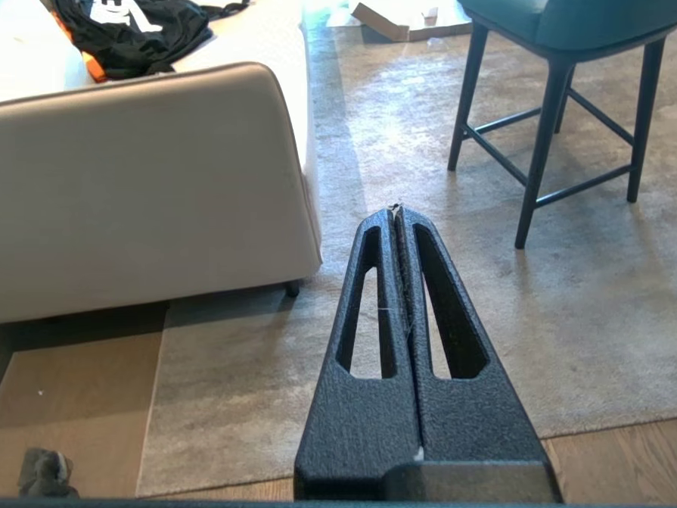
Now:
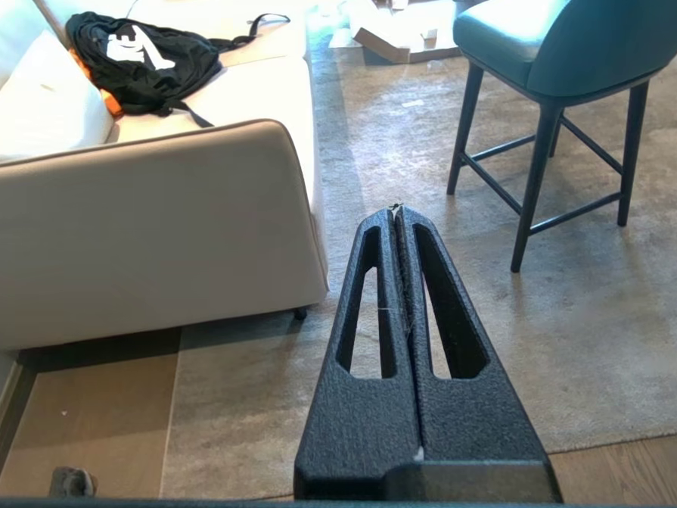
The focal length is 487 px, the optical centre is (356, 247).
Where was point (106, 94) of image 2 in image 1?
[88, 57]
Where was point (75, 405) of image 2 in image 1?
[52, 385]
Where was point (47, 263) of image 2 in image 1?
[17, 226]
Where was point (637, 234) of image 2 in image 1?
[648, 210]
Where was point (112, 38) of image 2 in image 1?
[97, 2]
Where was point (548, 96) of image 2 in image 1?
[558, 50]
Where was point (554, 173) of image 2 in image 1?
[560, 149]
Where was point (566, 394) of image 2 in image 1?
[575, 373]
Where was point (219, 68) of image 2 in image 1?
[209, 35]
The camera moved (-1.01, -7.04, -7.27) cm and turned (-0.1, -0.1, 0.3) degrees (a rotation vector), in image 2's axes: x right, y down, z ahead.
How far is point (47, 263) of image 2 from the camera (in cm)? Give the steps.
In image 1: (17, 226)
Lens distortion: small
With the camera's turn undone = (17, 226) rotated by (0.1, 0.1, -0.3) degrees = (18, 227)
Disparity in y = 227 − 263 = -36 px
Pixels from centre = 227 − 247 = -20 px
Depth = (focal length × move down − pixels from centre × move ahead) ÷ disparity = (487 × (-7.04) − (-20) × (-7.27)) ÷ (-36) = (-3428.48 − 145.4) ÷ (-36) = -3573.88 ÷ (-36) = 99.3 cm
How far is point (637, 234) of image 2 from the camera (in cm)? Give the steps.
In image 1: (648, 210)
Lens distortion: small
With the camera's turn undone = (648, 210) rotated by (0.1, 0.1, -0.3) degrees = (649, 208)
Disparity in y = 208 − 234 = -26 px
Pixels from centre = 208 − 247 = -39 px
Depth = (focal length × move down − pixels from centre × move ahead) ÷ disparity = (487 × (-7.04) − (-39) × (-7.27)) ÷ (-26) = (-3428.48 − 283.53) ÷ (-26) = -3712.01 ÷ (-26) = 142.8 cm
